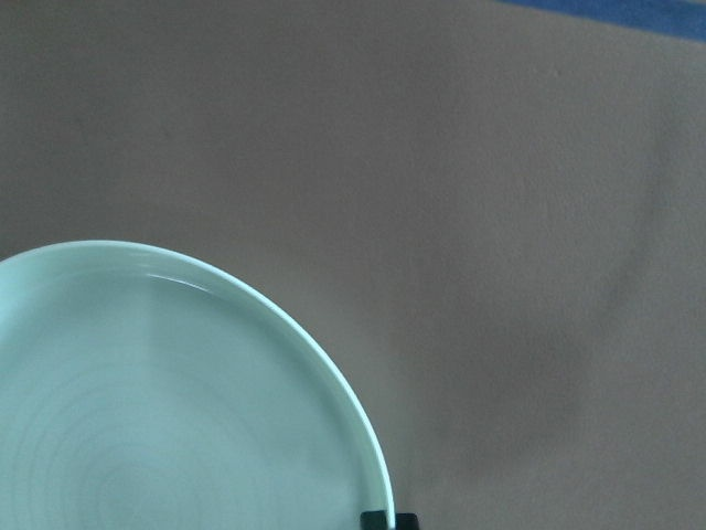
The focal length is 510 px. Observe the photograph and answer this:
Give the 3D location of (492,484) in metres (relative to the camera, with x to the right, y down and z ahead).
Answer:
(0.046, 0.071, 0.168)

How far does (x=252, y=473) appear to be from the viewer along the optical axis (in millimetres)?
176

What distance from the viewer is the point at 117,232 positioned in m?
0.188

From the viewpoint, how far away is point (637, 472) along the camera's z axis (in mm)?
159

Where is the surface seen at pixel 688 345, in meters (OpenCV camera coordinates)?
(0.101, 0.023, 0.155)

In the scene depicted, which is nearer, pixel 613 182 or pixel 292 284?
pixel 613 182

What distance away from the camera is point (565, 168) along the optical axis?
0.158 meters

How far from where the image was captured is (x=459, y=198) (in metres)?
0.164

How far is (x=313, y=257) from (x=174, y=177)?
58 mm

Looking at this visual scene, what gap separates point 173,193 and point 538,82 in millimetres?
127

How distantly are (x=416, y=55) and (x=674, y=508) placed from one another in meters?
0.162

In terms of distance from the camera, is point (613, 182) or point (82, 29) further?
point (82, 29)

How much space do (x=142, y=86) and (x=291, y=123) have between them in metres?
0.057

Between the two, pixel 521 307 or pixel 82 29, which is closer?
pixel 521 307

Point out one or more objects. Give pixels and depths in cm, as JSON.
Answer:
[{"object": "plate", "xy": [167, 410], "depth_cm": 17.8}]

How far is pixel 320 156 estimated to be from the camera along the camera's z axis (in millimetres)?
172

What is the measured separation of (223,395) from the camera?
0.581 ft

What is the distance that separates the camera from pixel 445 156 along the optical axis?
164 mm
